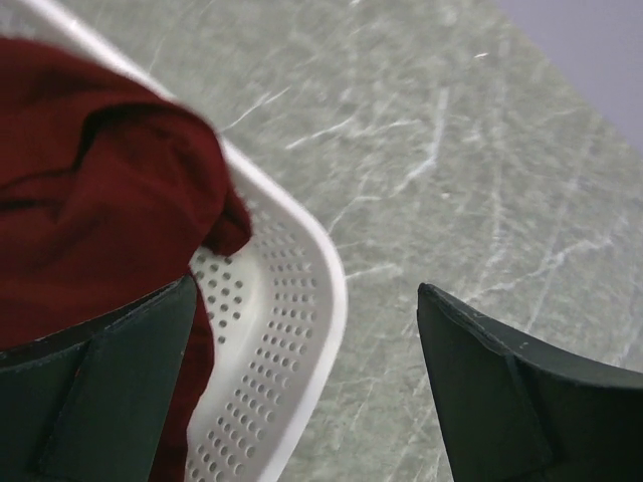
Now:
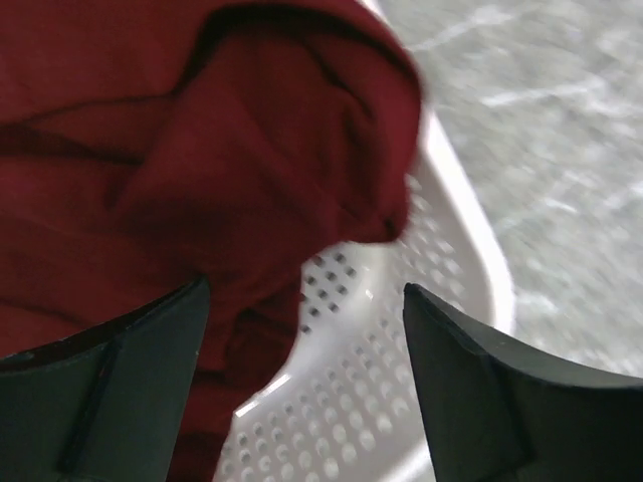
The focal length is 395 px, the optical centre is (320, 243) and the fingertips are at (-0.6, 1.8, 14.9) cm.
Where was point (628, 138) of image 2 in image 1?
[385, 144]
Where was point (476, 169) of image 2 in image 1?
[299, 189]
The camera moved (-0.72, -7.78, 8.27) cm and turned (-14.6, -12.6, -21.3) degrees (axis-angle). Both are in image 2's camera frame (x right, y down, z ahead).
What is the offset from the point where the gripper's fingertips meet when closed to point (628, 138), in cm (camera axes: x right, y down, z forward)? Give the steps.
In image 1: (385, 144)
Lens distortion: small
Corrected for the turn = (385, 144) rotated by (14.6, 12.6, 21.3) degrees = (548, 72)
Disparity in x = 548 - 628 = -80 px
Pixels from centre = 548 - 320 = 228 px
Depth = (focal length * move right - pixels from centre * move ahead) / disparity = (395 * (-0.72) - 228 * 8.27) / (-80) = (-284.4 - 1885.56) / (-80) = -2169.96 / (-80) = 27.1 cm
Right of the camera ≈ 21.5 cm
Down from the camera ≈ -7.4 cm
From the fingertips = (right, down, depth) - fingertips = (21.5, -7.4, 27.1) - (-0.6, 1.8, 14.9) = (22.1, -9.2, 12.2) cm
Between the fingers? no
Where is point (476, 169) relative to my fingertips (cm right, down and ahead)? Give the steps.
In image 1: (299, 189)
Lens distortion: small
Corrected for the turn = (299, 189) rotated by (14.6, 12.6, 21.3) degrees = (430, 93)
Disparity in y = 93 - 169 = -76 px
Pixels from centre = 93 - 243 = -150 px
Depth = (focal length * move down - pixels from centre * move ahead) / disparity = (395 * (-7.78) - (-150) * 8.27) / (-76) = (-3073.1 - (-1240.5)) / (-76) = -1832.6 / (-76) = 24.1 cm
Right of the camera = (x - centre x) * depth / focal length = (476 - 320) * 24.1 / 395 = 9.5 cm
Down from the camera = (y - centre y) * depth / focal length = (169 - 243) * 24.1 / 395 = -4.5 cm
From the fingertips = (right, down, depth) - fingertips = (9.5, -4.5, 24.1) - (-0.6, 1.8, 14.9) = (10.1, -6.3, 9.2) cm
Between the fingers? no
